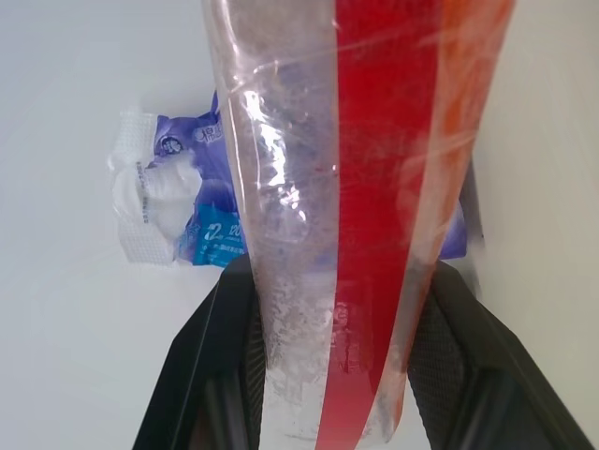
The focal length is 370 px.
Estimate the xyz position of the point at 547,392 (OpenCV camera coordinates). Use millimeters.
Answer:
(41, 28, 61)

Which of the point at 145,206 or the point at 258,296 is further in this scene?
the point at 145,206

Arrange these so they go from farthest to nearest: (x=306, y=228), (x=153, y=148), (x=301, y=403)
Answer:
(x=153, y=148) > (x=301, y=403) > (x=306, y=228)

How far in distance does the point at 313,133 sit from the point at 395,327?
0.131 feet

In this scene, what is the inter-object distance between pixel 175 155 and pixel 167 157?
0.010m

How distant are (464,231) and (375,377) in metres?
0.353

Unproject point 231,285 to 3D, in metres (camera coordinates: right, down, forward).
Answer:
(-0.014, 0.012, 0.075)

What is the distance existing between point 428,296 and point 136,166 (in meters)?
0.451

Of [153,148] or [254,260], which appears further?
[153,148]

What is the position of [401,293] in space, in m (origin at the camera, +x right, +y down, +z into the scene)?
(0.018, 0.012, 0.067)

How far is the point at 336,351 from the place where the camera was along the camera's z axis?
0.074 meters

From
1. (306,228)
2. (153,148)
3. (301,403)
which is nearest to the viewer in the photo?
(306,228)

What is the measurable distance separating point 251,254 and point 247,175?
1.6 centimetres

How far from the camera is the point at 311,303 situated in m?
0.069

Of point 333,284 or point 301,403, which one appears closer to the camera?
point 333,284

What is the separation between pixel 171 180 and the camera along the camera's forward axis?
0.469 metres

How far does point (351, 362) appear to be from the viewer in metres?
0.076

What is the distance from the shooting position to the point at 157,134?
44.0 cm

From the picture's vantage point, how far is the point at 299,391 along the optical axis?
0.277 ft

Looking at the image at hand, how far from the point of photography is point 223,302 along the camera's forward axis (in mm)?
71

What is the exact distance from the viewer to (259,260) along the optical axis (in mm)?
69

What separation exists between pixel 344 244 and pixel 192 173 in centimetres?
44.9

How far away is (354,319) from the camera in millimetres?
69
